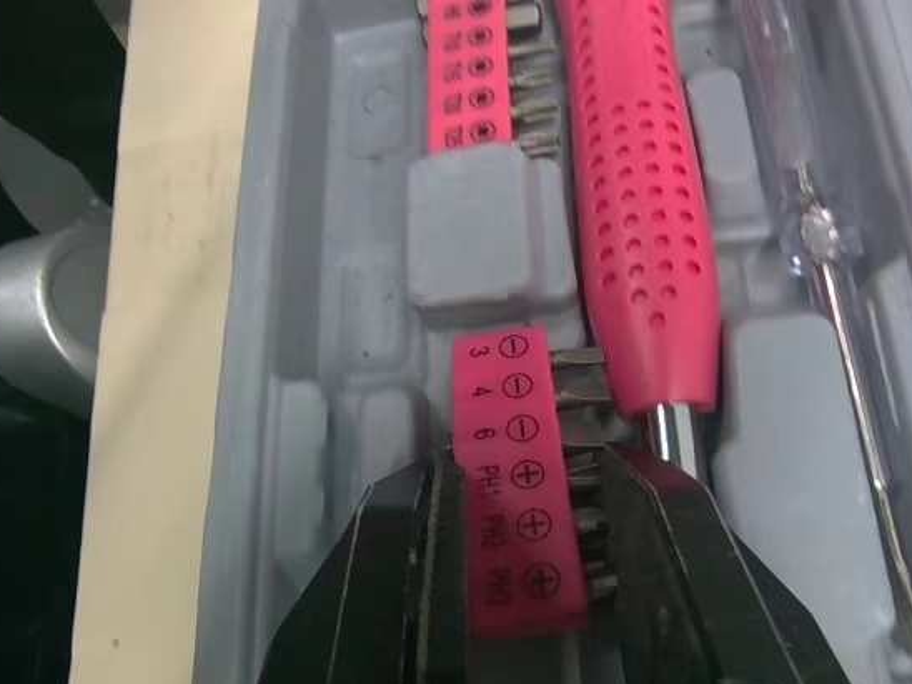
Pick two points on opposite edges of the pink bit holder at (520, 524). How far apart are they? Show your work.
Actual size ≈ 4.8 cm
Opposite edges: (499, 331), (532, 634)
Size in pixels = √((532 − 499)² + (634 − 331)²) = 305 px
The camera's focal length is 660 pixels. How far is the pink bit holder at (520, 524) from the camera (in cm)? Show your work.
Distance from the camera = focal length × actual size / size in pixels = 660 × 4.8 / 305 = 10.4 cm
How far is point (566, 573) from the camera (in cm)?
8.9
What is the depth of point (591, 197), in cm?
11.4
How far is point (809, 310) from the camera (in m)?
0.105
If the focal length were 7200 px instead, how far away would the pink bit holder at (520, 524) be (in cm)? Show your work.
Distance from the camera = focal length × actual size / size in pixels = 7200 × 4.8 / 305 = 113.3 cm
